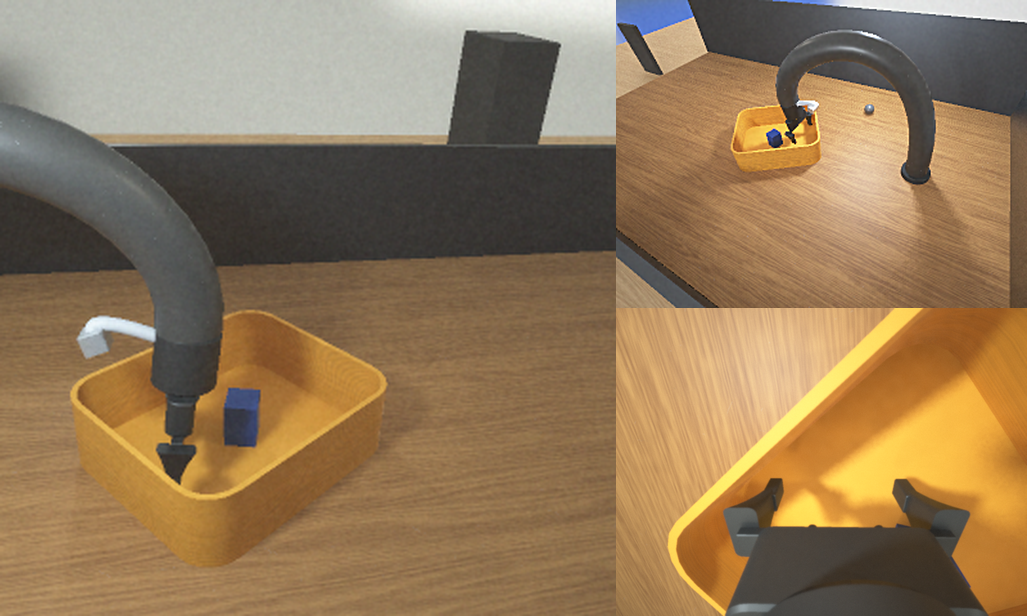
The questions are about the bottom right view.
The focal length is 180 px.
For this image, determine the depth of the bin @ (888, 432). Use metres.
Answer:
0.156 m
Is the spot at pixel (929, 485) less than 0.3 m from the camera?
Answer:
yes
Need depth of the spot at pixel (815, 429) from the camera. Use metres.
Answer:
0.167 m
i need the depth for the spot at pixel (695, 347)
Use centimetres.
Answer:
16.5 cm
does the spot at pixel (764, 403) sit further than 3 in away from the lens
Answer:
yes
